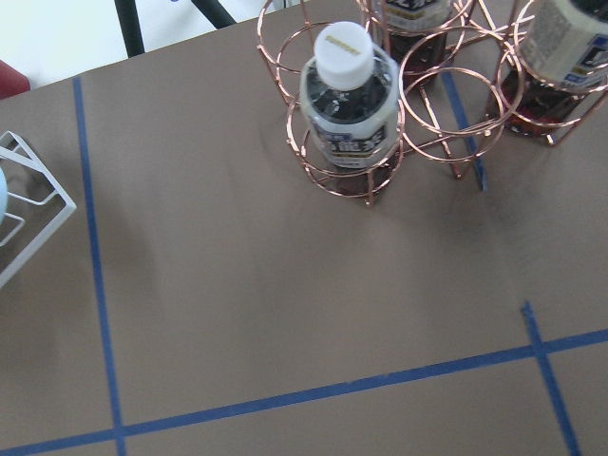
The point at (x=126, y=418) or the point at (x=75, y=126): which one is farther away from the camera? The point at (x=75, y=126).
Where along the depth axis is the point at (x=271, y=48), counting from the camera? 18.8 inches.
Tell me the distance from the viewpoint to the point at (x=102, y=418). 17.2 inches.
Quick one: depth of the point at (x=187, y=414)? 16.6 inches.
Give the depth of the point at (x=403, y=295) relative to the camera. 16.0 inches.
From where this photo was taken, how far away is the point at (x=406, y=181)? 16.7 inches.
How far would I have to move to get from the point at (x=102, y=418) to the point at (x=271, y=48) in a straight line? 16.5 inches.
